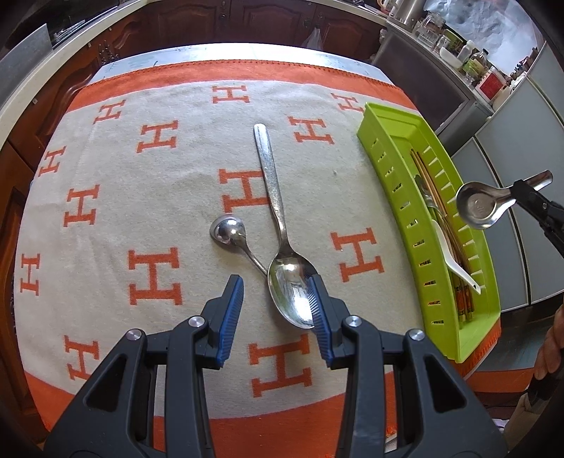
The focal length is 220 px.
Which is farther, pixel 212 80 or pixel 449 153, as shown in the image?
pixel 449 153

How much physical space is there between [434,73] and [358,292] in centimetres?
87.9

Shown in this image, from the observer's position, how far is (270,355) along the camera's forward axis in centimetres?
13.9

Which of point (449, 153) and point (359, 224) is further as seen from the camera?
point (449, 153)

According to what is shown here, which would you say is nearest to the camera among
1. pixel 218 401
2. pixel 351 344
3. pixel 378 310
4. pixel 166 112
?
pixel 351 344

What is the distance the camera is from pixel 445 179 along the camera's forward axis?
22.5cm

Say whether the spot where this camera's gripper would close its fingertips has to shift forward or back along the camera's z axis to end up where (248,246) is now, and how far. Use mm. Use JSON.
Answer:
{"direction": "forward", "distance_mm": 40}

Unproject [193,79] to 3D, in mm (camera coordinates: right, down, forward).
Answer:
(-119, -205, 248)

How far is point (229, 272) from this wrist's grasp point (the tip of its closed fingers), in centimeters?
4.5

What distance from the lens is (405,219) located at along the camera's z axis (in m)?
0.19

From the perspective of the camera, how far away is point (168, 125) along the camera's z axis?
0.20 metres

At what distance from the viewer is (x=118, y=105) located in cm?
20.8

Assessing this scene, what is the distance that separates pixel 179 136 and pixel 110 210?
0.338ft

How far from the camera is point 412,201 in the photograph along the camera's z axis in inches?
7.08

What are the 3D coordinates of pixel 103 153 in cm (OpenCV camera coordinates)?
(-19.3, -7.7, 17.7)

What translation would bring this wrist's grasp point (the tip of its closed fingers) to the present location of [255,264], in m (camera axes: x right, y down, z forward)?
(-0.015, -0.003, 0.033)

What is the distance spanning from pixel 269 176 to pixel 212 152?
63 mm

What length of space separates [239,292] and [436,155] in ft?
1.00

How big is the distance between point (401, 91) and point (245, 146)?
0.41 meters

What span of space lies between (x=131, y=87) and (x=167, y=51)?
149 millimetres

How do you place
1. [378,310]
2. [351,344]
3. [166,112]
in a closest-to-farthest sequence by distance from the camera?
[351,344] < [378,310] < [166,112]

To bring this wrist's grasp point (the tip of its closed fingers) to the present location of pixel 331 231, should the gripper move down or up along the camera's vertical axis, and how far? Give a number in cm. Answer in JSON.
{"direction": "up", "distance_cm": 2.6}

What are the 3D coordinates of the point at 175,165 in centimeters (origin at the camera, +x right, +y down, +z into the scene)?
(-9.6, -5.4, 18.7)

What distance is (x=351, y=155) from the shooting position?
23.4 cm

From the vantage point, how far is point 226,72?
0.27 meters

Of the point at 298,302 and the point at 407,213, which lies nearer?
the point at 298,302

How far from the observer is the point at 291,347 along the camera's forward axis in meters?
0.14
